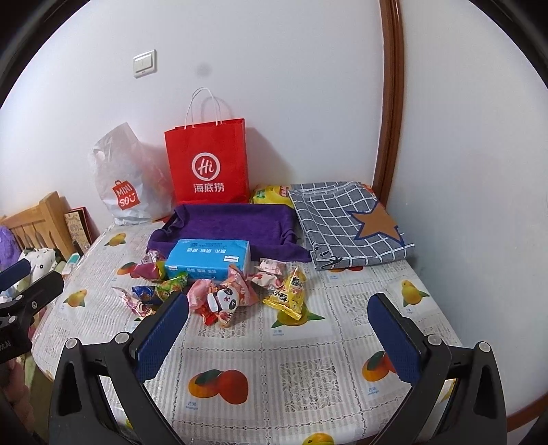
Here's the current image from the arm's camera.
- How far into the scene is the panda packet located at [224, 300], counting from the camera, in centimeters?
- around 28.9cm
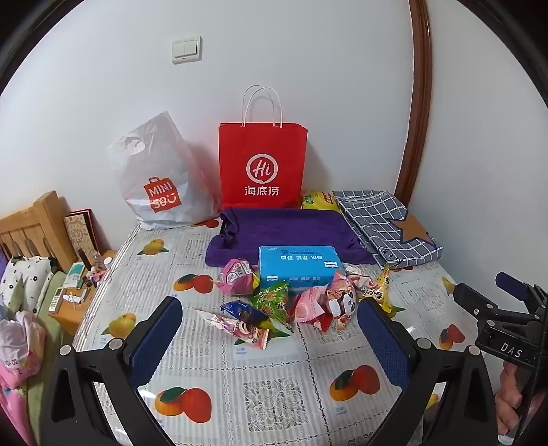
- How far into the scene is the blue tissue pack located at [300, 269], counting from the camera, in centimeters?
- around 36.2cm
